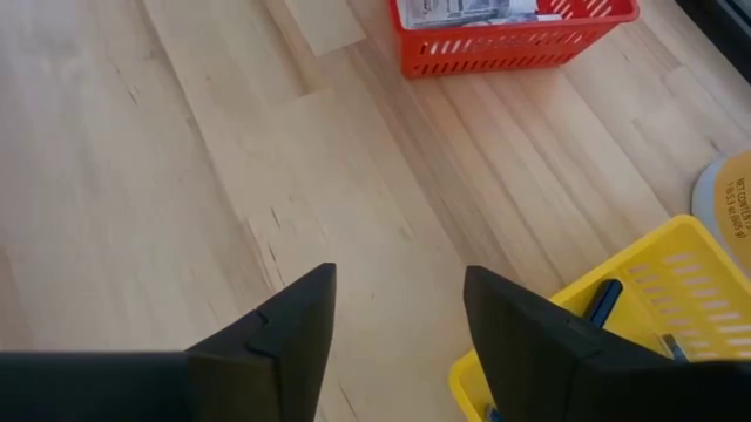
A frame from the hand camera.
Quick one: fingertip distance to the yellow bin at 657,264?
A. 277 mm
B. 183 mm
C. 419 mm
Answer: B
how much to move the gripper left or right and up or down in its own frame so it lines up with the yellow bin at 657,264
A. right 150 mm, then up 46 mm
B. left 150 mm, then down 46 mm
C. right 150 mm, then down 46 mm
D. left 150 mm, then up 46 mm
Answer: C
